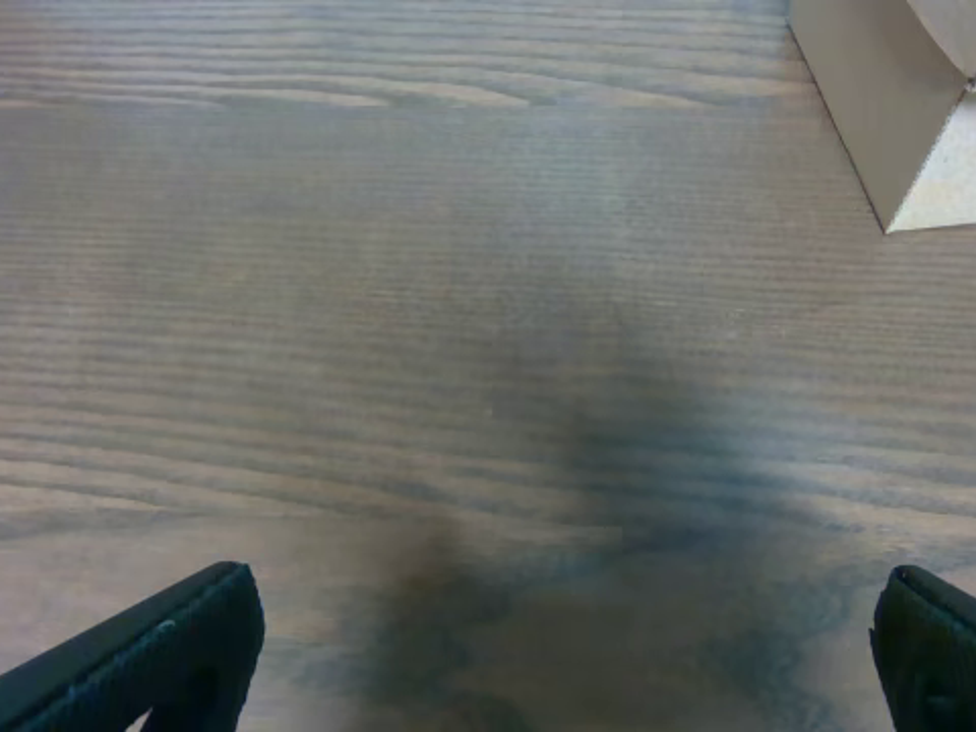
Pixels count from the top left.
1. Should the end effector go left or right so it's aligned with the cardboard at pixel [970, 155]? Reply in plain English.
Measured against the claw, the cardboard at pixel [970, 155] lies right.
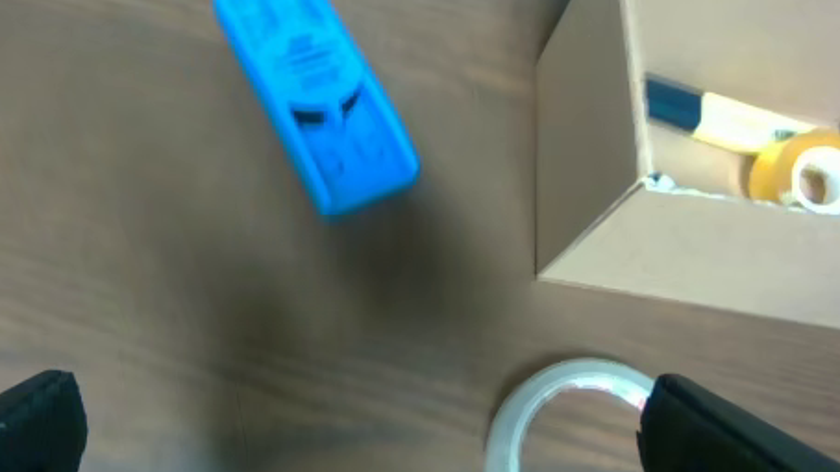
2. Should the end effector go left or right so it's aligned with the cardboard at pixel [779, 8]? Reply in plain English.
Measured against the claw, the cardboard at pixel [779, 8] lies right.
